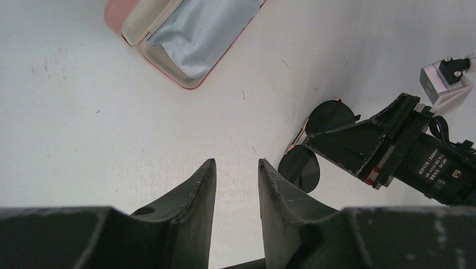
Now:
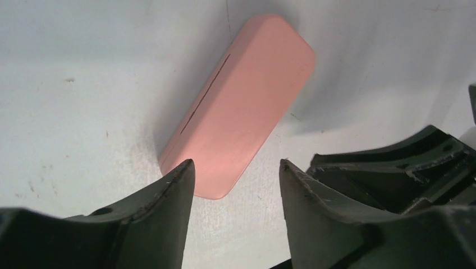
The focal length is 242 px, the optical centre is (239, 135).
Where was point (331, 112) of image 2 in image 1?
[323, 70]
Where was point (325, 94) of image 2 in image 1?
[314, 49]
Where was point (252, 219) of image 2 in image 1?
[247, 176]
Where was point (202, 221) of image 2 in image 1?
[193, 158]
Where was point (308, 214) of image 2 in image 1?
on the gripper
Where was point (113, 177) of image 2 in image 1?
[115, 78]
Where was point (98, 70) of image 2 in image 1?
out of view
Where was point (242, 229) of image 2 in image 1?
[236, 186]
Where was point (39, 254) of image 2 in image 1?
on the gripper
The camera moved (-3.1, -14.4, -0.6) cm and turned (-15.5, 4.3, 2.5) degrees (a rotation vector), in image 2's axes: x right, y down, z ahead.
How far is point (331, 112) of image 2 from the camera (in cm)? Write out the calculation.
In image 1: (323, 70)
Lens distortion: small
Without the rotation = (323, 70) rotated by (15.5, -4.3, -2.5) degrees = (307, -9)
Shift in y = -9 - 112 = -121 px
Pixels from centre = -9 - 135 = -144 px
Depth = (focal length * move down - pixels from centre * move ahead) / shift = (242 * (-14.4) - (-144) * (-0.6)) / (-121) = (-3484.8 - 86.4) / (-121) = -3571.2 / (-121) = 29.5 cm
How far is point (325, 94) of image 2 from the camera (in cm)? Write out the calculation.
In image 1: (314, 49)
Lens distortion: small
Without the rotation = (314, 49) rotated by (15.5, -4.3, -2.5) degrees = (298, -35)
Shift in y = -35 - 94 = -129 px
Pixels from centre = -35 - 135 = -170 px
Depth = (focal length * move down - pixels from centre * move ahead) / shift = (242 * (-14.4) - (-170) * (-0.6)) / (-129) = (-3484.8 - 102) / (-129) = -3586.8 / (-129) = 27.8 cm
